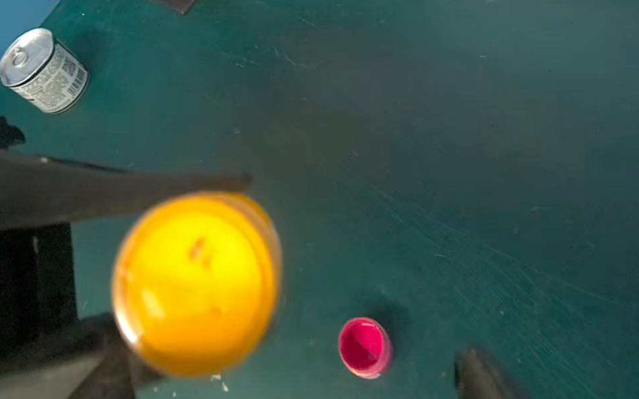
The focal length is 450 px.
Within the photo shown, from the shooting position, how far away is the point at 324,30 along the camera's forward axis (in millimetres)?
461

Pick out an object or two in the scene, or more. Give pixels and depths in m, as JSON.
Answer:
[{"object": "tin can", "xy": [52, 79], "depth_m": 0.487}]

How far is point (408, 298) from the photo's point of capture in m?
0.348

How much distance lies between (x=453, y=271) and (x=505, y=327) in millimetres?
45

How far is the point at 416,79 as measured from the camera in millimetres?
412

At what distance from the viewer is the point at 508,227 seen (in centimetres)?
34.9

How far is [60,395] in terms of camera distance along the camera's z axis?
107mm

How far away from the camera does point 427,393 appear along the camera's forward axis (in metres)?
0.325

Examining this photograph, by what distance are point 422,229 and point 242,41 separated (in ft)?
0.909

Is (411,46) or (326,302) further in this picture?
(411,46)

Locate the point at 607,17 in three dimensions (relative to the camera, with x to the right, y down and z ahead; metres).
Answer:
(0.248, -0.148, 0.390)

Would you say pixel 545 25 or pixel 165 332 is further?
pixel 545 25

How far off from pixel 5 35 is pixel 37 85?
0.203m

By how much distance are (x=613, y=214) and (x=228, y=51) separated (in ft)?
1.242

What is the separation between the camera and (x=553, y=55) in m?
0.389

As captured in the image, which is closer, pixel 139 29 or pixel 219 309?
pixel 219 309

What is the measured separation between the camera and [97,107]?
19.92 inches

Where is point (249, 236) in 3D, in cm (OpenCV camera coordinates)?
(-1.6, 0.7, 10.0)
